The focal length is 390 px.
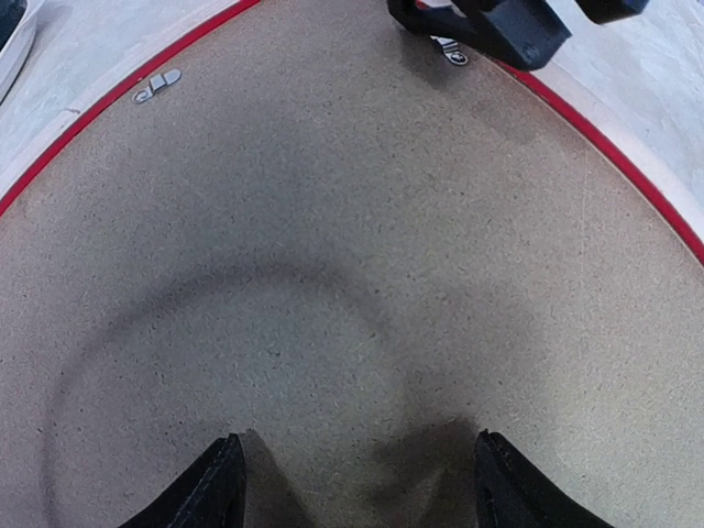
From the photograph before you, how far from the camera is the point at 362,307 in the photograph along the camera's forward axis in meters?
0.11

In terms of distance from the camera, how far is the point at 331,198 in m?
0.12

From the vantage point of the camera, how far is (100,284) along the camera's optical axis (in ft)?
0.38

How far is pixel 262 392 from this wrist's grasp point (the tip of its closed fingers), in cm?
3.2

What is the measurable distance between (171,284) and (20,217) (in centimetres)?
9.3

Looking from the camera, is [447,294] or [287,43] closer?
[447,294]

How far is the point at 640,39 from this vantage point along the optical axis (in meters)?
0.16

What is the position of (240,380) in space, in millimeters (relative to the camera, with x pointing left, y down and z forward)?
(32, 33, 105)

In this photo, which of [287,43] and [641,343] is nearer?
[641,343]

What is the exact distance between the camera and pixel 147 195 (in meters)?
0.12

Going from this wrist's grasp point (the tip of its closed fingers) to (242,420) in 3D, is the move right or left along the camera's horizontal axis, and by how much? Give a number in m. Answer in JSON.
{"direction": "left", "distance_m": 0.033}

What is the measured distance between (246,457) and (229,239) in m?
0.07

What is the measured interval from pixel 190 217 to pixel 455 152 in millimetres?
91

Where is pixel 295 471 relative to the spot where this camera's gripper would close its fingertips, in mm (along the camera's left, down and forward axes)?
(17, 7, 3)

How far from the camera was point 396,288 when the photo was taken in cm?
11.2

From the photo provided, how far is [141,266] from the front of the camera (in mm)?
117

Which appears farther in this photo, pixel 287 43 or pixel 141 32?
pixel 141 32

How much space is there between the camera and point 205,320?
0.11 meters

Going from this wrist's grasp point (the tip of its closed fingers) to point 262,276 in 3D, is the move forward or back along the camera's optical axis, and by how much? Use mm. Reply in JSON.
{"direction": "forward", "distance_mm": 20}

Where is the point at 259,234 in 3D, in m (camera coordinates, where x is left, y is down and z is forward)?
(0.029, -0.009, 0.118)

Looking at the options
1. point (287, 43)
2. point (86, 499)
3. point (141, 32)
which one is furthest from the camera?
point (141, 32)

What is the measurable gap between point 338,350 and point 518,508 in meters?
0.06

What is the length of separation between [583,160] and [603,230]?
28mm

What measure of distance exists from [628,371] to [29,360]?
21.2 cm

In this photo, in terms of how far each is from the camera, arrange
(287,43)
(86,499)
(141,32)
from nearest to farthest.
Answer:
(86,499) < (287,43) < (141,32)

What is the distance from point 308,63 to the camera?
139 millimetres

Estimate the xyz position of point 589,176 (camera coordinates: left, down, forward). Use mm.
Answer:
(-86, -32, 121)
